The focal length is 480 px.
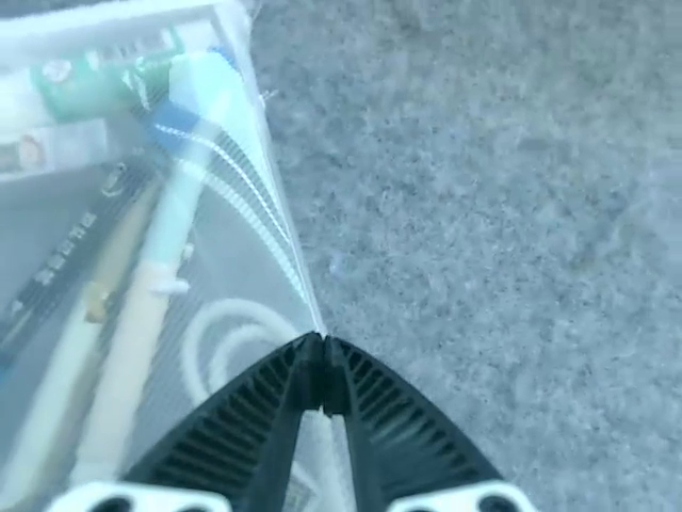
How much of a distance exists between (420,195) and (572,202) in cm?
5.3

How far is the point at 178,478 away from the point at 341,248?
86 millimetres

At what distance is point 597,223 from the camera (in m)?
0.165

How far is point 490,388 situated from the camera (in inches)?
5.85

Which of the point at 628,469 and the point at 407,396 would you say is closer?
the point at 407,396

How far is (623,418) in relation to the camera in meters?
0.151

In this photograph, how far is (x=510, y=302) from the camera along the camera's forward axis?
15.5 centimetres

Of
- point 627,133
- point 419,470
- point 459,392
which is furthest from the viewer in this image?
point 627,133

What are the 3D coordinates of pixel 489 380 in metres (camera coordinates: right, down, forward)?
(0.042, 0.038, 0.149)

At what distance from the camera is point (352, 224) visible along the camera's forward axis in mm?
155

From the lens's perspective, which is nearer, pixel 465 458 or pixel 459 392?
pixel 465 458

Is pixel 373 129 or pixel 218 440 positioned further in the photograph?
pixel 373 129

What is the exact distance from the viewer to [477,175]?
0.164 metres

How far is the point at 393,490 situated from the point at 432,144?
11.5cm

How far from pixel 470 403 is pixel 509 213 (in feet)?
0.208

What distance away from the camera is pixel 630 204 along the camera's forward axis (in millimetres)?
168

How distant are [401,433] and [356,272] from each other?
6.6cm

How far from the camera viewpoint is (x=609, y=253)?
163mm

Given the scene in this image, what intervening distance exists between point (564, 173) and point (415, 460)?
0.398 ft

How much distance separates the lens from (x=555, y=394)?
5.92 inches

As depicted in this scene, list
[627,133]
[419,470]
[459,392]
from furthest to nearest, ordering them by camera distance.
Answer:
1. [627,133]
2. [459,392]
3. [419,470]

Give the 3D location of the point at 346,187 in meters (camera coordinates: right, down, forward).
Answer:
(-0.002, -0.023, 0.157)

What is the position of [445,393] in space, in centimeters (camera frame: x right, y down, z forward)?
(2.8, 4.2, 14.7)
